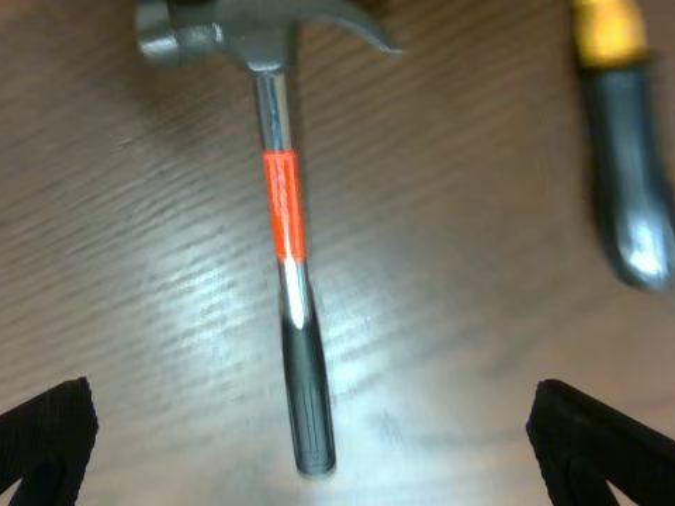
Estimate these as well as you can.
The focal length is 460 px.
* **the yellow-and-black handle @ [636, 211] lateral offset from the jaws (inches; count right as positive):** 4
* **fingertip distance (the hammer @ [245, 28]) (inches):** 4
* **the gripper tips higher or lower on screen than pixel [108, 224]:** lower
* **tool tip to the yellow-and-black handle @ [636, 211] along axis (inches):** 2
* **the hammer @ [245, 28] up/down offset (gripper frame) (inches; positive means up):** 3
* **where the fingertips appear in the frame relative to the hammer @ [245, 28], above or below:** below
